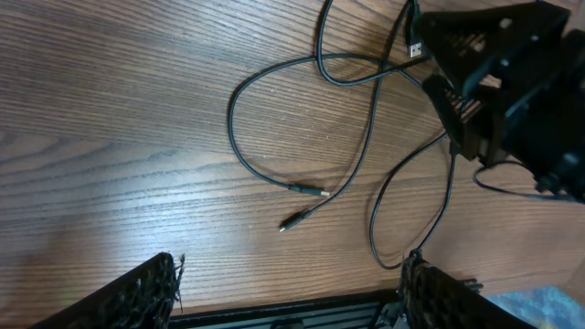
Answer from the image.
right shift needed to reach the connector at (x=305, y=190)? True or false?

True

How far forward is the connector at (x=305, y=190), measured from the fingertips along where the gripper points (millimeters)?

211

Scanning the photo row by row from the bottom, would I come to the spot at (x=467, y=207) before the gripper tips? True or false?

False

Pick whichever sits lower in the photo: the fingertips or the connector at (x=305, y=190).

The fingertips

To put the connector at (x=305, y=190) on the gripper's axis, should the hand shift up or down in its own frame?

down

